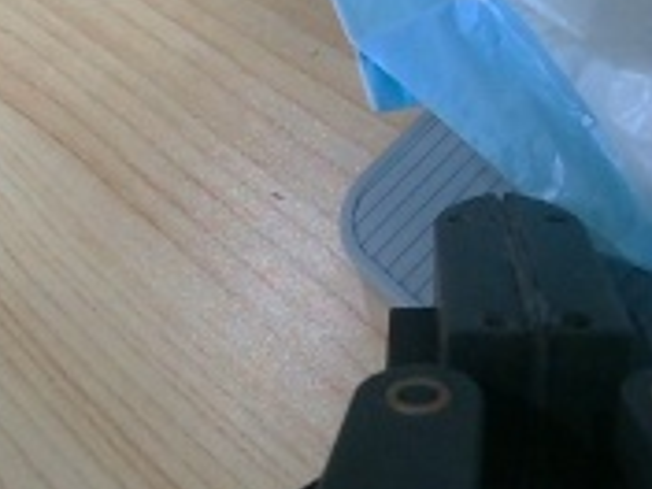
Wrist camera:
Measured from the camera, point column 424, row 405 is 6.8 cm away.
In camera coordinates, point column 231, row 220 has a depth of 14.7 cm.
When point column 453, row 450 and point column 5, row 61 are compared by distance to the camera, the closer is point column 453, row 450.
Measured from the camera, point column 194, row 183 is 15.4 cm away.
